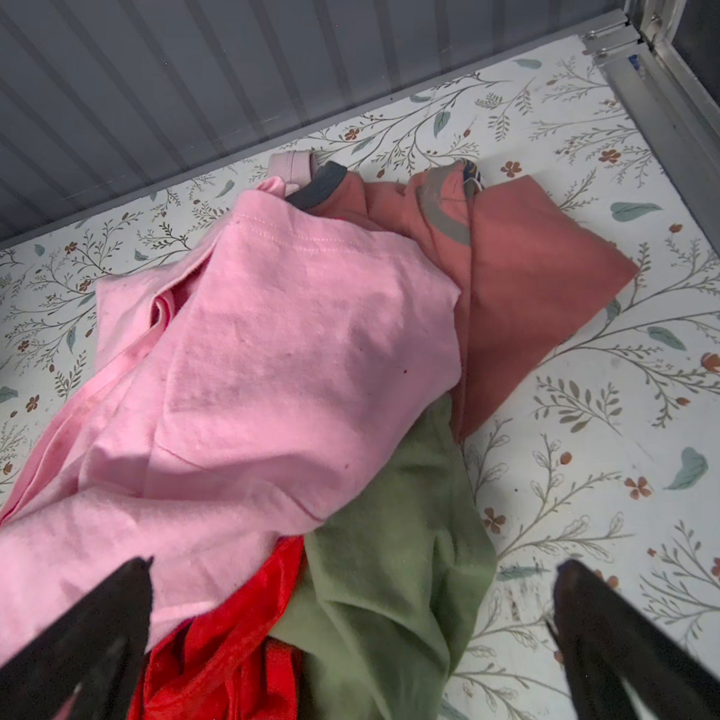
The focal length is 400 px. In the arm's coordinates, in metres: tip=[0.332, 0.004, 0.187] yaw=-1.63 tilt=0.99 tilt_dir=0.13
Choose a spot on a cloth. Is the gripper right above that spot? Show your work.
Cloth: at (381, 613)
Spot straight below the gripper: (414, 582)
Offset right in the image ≈ -0.015 m
Offset up in the image ≈ -0.011 m
Image right, in the arm's axes = (cos(yaw), sin(yaw)) = (cos(-1.63), sin(-1.63)) = (-0.059, -0.998)
Image up, in the arm's axes = (-sin(yaw), cos(yaw)) = (0.998, -0.059)
Move = offset right × image right + offset up × image up = -0.015 × (-0.059, -0.998) + (-0.011) × (0.998, -0.059) = (-0.010, 0.016) m
New position = tip + move = (0.332, 0.004) + (-0.010, 0.016) = (0.322, 0.020) m
Length of the move = √((-0.010)² + 0.016²) = 0.019 m
Lined up (within 0.02 m)? 0.019 < 0.02, so yes
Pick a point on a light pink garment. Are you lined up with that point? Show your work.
Light pink garment: at (281, 348)
Spot straight below the gripper: (414, 582)
Offset right in the image ≈ -0.055 m
Offset up in the image ≈ 0.100 m
Image right, in the arm's axes = (cos(yaw), sin(yaw)) = (cos(-1.63), sin(-1.63)) = (-0.059, -0.998)
Image up, in the arm's axes = (-sin(yaw), cos(yaw)) = (0.998, -0.059)
Move = offset right × image right + offset up × image up = -0.055 × (-0.059, -0.998) + 0.100 × (0.998, -0.059) = (0.103, 0.049) m
New position = tip + move = (0.332, 0.004) + (0.103, 0.049) = (0.435, 0.053) m
Length of the move = √(0.103² + 0.049²) = 0.114 m
Lined up (within 0.02 m)? 0.114 ≥ 0.02, so no
